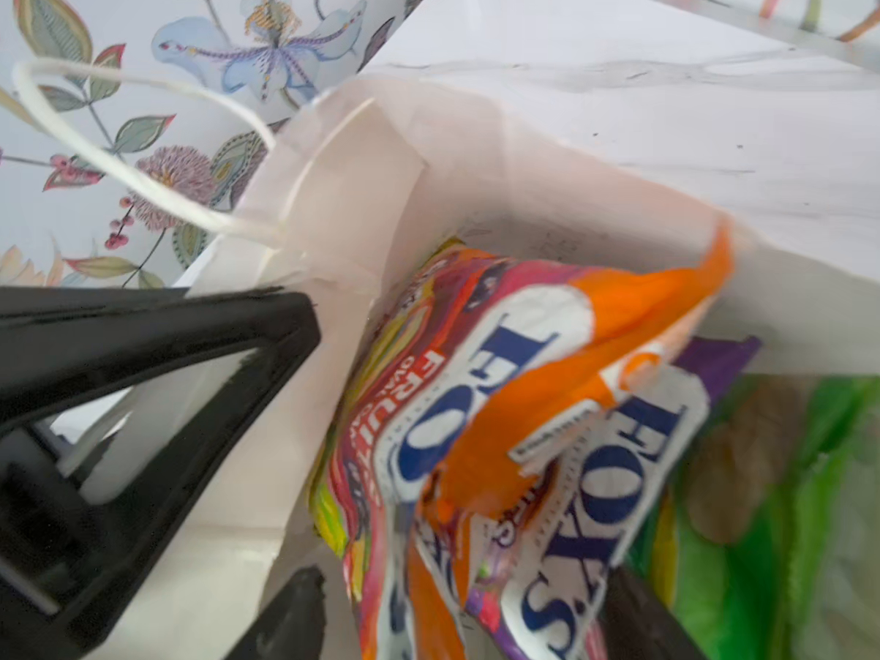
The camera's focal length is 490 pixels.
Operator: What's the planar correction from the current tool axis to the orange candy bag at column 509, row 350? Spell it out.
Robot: right one centimetre, then up three centimetres
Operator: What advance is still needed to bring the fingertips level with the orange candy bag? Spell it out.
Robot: three centimetres
